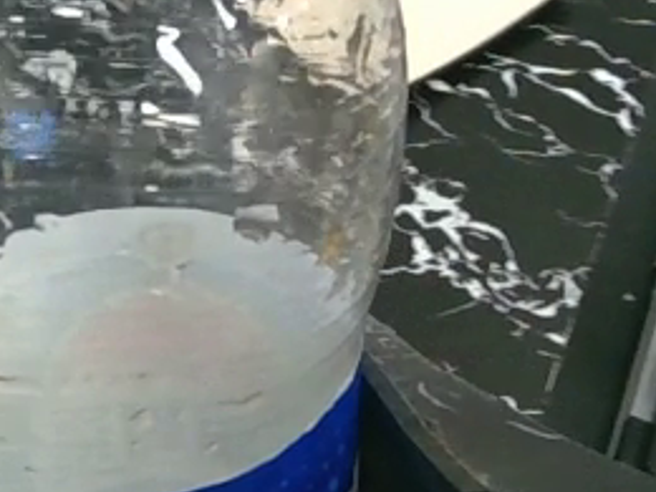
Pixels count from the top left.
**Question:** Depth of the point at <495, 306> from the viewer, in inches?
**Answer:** 22.3 inches from the camera.

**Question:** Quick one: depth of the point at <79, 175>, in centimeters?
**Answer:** 8.0 centimeters or so.

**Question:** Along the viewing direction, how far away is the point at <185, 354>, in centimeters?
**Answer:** It's about 8.6 centimeters away.

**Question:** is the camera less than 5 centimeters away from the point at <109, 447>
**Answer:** no

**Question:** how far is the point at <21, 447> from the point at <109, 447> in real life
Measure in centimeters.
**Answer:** approx 0.8 centimeters

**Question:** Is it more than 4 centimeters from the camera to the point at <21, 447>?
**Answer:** yes

